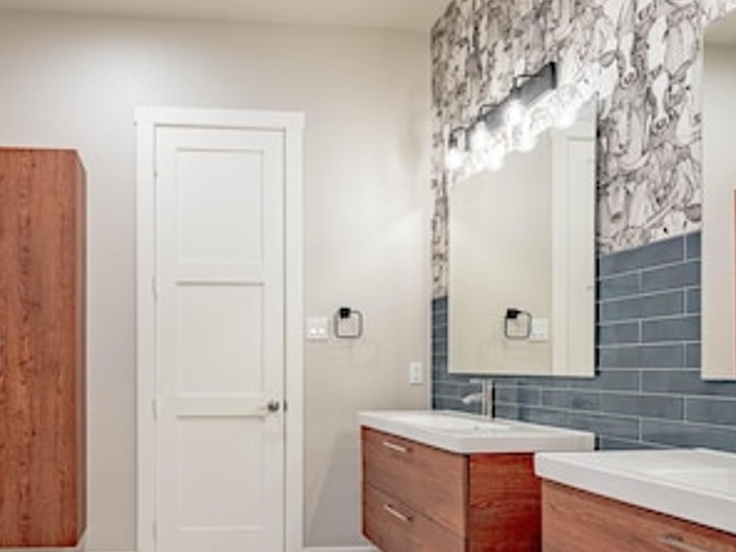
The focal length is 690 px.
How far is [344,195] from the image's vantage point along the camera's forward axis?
11.9ft

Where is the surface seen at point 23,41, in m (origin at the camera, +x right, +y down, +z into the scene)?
(-1.70, -1.16, 3.27)

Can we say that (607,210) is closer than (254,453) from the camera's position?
Yes

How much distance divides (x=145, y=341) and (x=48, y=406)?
617 mm

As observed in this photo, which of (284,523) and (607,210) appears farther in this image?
(284,523)

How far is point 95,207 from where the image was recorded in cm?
325

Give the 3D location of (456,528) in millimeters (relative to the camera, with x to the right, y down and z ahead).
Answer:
(270, 815, 2221)

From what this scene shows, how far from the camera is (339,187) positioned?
3.63 m

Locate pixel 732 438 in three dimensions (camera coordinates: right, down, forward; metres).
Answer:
(0.88, 0.42, 1.89)

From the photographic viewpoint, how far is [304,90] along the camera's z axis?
3.64 m

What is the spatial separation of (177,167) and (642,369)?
2.26m

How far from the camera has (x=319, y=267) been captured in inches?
139

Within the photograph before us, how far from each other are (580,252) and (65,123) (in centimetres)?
241

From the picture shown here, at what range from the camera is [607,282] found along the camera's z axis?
240cm

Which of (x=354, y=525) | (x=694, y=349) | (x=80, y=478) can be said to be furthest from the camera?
(x=354, y=525)

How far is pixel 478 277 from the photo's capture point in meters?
3.14

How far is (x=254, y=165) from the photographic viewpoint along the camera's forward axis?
3499 mm

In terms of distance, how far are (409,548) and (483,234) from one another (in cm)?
136

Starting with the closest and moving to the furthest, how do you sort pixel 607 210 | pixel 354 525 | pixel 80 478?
pixel 607 210 < pixel 80 478 < pixel 354 525

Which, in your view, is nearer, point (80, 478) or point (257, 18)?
point (80, 478)

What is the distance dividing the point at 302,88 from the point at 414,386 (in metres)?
1.63

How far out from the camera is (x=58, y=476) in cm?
269

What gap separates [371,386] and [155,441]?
113 cm
